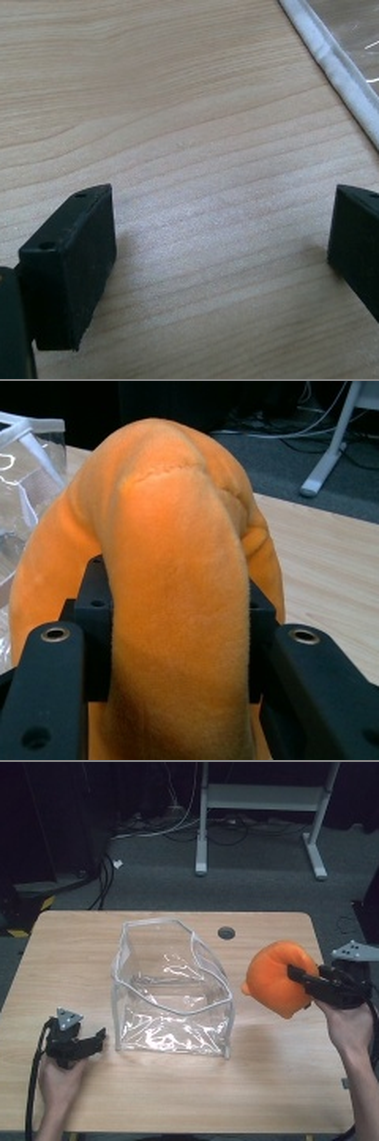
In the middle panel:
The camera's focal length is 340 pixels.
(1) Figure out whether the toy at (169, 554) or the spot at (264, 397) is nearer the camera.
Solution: toy at (169, 554)
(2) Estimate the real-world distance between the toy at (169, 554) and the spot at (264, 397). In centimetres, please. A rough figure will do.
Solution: 215
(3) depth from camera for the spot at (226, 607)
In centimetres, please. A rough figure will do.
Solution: 7
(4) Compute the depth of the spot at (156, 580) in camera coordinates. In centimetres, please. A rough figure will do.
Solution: 7
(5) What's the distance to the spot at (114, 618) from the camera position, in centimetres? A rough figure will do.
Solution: 7
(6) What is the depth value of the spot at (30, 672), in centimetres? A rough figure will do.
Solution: 6
